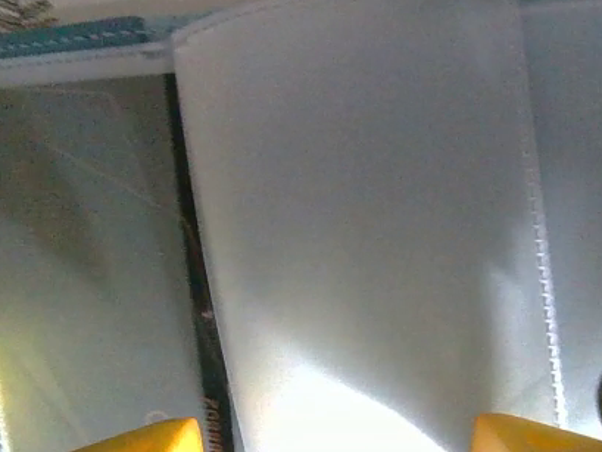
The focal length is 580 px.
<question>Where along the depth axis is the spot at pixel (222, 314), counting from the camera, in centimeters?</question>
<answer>10.2 cm.</answer>
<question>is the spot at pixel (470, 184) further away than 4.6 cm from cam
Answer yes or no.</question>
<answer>Yes.</answer>
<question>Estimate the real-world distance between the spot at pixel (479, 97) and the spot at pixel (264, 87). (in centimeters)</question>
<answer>3.2 cm.</answer>
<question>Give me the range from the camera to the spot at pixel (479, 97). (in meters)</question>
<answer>0.083 m.</answer>
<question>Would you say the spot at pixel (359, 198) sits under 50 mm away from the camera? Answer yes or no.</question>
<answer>No.</answer>
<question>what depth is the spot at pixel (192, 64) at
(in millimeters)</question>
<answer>93 mm.</answer>
